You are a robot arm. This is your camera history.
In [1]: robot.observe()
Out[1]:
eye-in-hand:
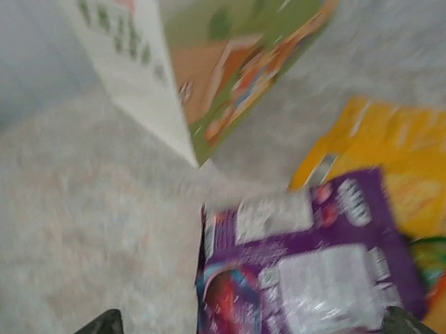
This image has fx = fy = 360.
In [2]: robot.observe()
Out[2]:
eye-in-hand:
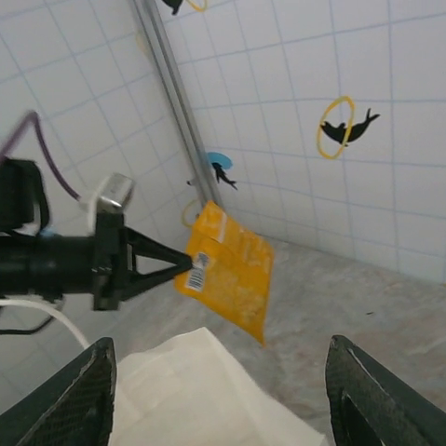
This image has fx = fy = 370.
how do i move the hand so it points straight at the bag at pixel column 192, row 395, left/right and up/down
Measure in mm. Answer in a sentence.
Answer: The end effector points straight at the bag at pixel column 192, row 395 after shifting 21 mm to the left and 172 mm down.
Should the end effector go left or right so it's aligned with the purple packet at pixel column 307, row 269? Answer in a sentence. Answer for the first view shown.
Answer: The purple packet at pixel column 307, row 269 lies to the gripper's right.
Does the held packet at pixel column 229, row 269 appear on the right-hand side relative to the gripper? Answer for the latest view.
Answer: yes
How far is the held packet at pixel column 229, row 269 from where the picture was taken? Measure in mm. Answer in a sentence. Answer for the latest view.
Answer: The z-distance from the camera to the held packet at pixel column 229, row 269 is 422 mm.
